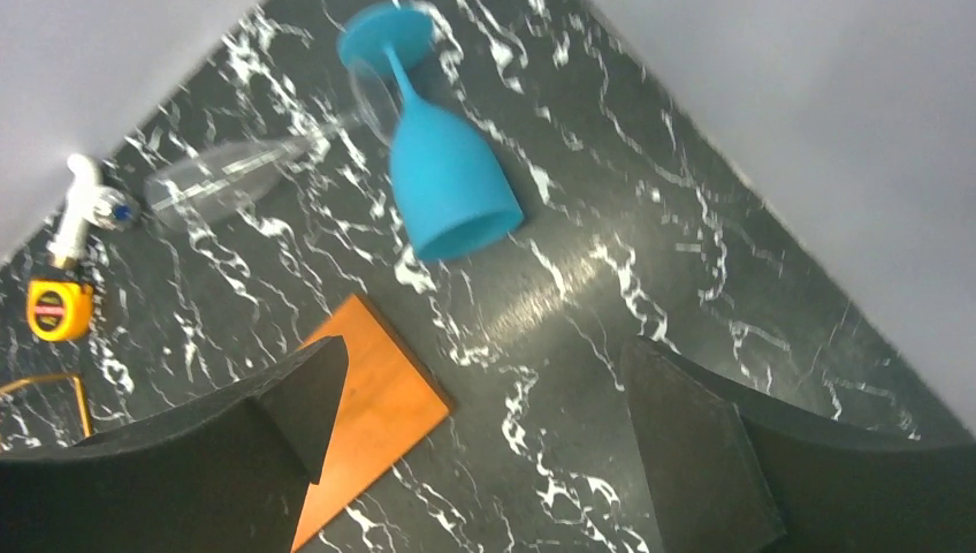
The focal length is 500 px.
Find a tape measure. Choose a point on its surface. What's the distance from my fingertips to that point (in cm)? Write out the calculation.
Where the fingertips would meet: pixel (482, 345), depth ≈ 14.9 cm
Tape measure: pixel (59, 300), depth ≈ 47.2 cm
Forward = object depth - fingertip depth = 47.2 - 14.9 = 32.3 cm
Right of the fingertips ≈ -40.9 cm
Down from the fingertips ≈ -0.1 cm
Total distance = √(forward² + right² + down²) = √(32.3² + (-40.9)² + (-0.1)²) = 52.1 cm
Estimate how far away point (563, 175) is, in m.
0.381
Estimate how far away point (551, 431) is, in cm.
37.7
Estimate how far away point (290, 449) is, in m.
0.108
